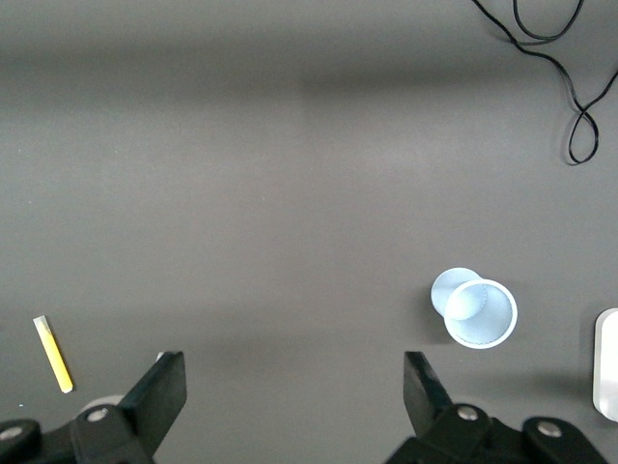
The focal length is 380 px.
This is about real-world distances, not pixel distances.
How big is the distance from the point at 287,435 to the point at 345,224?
0.354 meters

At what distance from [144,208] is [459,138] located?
0.488 m

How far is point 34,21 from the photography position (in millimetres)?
564

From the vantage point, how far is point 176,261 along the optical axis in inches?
23.04

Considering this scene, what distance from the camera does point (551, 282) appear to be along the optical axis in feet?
1.820

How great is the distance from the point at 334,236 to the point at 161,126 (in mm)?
312

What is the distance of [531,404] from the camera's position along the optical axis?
0.573 meters

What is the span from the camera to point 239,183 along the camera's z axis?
0.568m

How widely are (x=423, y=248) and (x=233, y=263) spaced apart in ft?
0.955

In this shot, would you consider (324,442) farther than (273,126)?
Yes

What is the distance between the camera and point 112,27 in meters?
0.558

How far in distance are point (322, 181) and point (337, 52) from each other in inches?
7.39

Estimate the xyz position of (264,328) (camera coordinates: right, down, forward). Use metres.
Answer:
(-0.075, 0.149, 0.587)

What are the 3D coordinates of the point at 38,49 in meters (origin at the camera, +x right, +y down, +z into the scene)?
(-0.419, -0.281, 0.568)

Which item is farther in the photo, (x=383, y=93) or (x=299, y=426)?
(x=299, y=426)

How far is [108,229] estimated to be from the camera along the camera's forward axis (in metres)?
0.587

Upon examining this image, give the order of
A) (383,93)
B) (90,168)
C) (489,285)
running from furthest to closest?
1. (90,168)
2. (383,93)
3. (489,285)

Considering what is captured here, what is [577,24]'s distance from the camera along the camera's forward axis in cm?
52.1

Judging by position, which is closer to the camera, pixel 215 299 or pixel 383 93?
pixel 383 93

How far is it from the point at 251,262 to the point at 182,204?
140mm

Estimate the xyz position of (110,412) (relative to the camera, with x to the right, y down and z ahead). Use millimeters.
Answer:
(-60, 53, 110)

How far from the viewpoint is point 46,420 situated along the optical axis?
2.046 feet

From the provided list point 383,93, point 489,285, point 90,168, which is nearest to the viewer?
point 489,285
